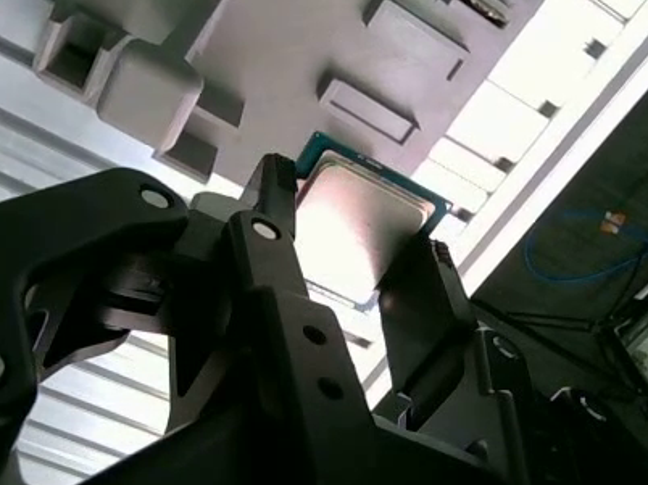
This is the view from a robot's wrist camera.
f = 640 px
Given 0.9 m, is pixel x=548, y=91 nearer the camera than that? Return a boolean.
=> true
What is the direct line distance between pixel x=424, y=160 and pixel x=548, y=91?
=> 0.079 m
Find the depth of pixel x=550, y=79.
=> 0.368 m
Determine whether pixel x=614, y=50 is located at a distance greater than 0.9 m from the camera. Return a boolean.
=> false
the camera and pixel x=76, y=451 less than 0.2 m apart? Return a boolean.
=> false
